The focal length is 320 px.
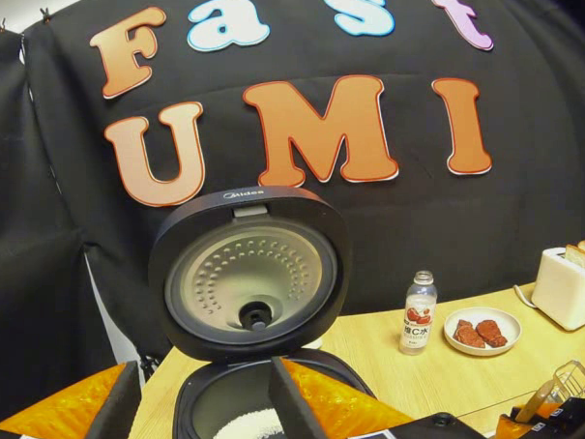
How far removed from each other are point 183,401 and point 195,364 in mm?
338

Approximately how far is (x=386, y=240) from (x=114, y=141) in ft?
2.701

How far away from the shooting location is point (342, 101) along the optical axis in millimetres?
709

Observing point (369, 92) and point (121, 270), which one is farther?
point (121, 270)

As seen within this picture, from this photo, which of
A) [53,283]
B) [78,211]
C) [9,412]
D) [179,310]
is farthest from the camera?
[78,211]

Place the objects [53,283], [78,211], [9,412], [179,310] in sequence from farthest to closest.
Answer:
[78,211] > [53,283] > [9,412] > [179,310]

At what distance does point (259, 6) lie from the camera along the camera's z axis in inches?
26.36

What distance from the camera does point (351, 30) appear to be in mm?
668

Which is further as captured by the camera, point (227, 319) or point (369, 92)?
point (369, 92)

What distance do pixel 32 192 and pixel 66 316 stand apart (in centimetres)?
46.3

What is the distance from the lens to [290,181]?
0.771 m

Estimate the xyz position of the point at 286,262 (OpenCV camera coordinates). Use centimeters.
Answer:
(-0.6, 5.4, 34.6)

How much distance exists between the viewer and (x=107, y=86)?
0.737 meters

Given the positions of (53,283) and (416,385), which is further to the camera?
(53,283)

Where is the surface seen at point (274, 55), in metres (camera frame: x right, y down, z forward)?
(-0.013, -0.476, 0.699)

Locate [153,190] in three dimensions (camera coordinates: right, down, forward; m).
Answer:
(-0.391, -0.100, 0.812)

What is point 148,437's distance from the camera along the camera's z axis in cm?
34.7

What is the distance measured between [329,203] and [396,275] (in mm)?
287

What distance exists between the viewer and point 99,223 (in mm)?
857

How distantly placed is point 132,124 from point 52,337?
774 millimetres

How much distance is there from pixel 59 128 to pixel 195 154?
50.6cm

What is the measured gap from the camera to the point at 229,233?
299mm

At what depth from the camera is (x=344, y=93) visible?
703 mm
